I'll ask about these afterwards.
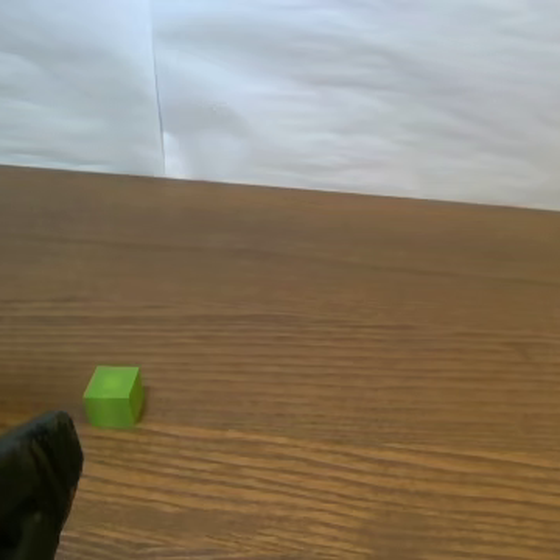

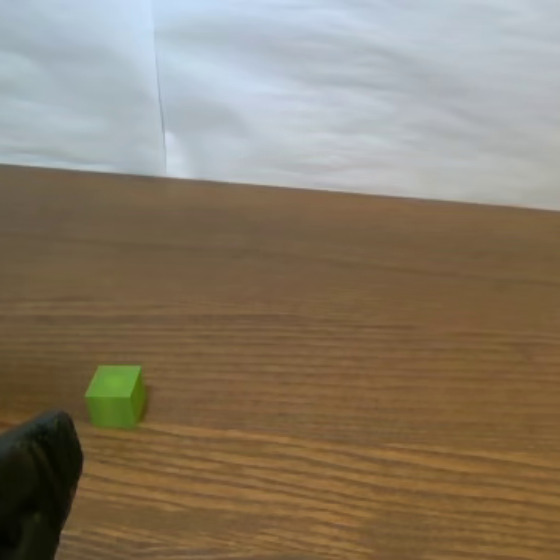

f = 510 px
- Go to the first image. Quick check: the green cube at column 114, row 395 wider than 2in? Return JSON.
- {"value": false}
